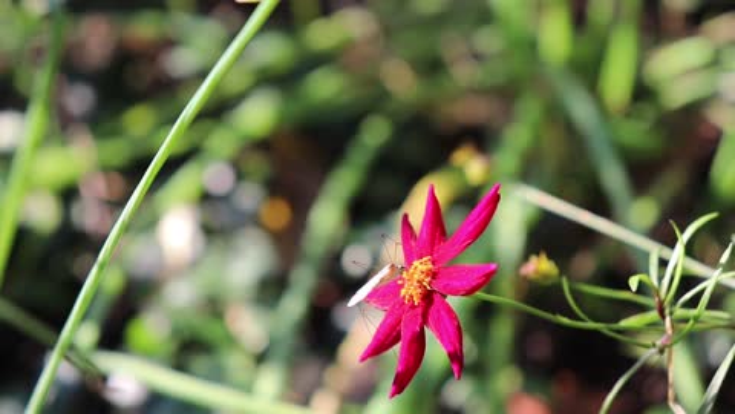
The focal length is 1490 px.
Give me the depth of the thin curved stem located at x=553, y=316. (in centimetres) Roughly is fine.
29 cm

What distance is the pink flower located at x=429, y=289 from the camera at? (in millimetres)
286 mm

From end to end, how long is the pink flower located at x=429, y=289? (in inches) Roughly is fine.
2 in

